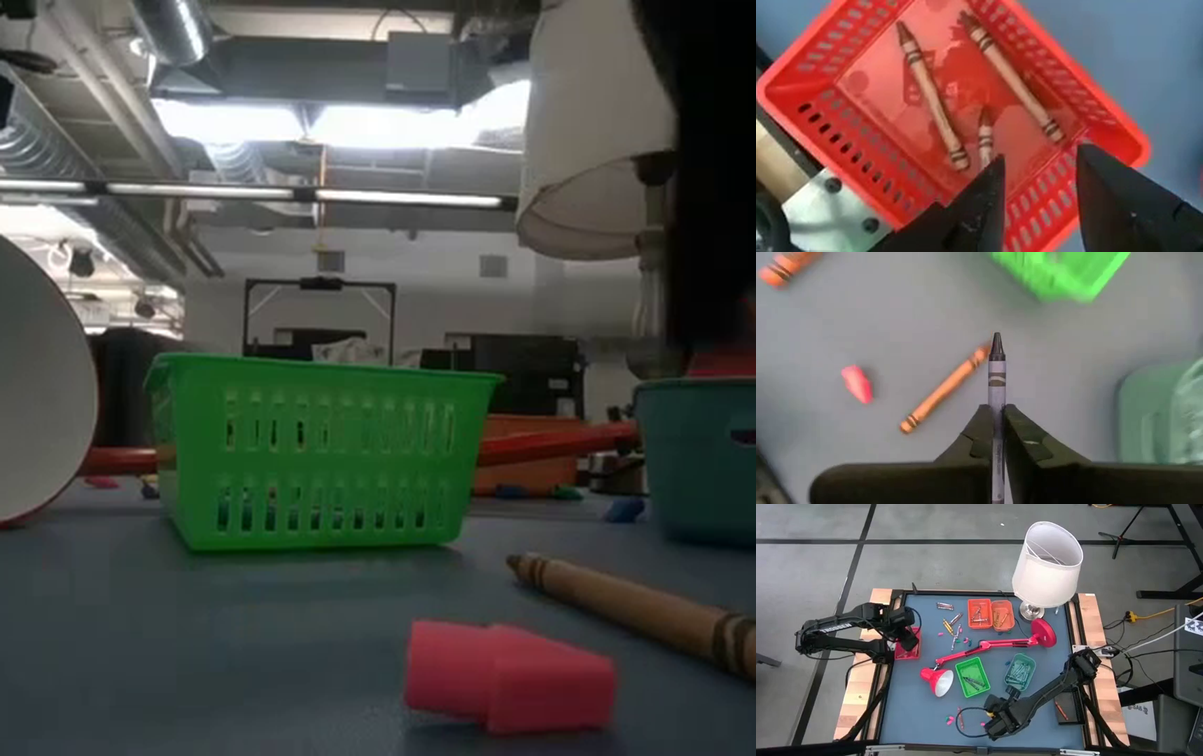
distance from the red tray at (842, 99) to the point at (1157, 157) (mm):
187
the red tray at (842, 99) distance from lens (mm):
249
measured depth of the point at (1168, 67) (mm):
254
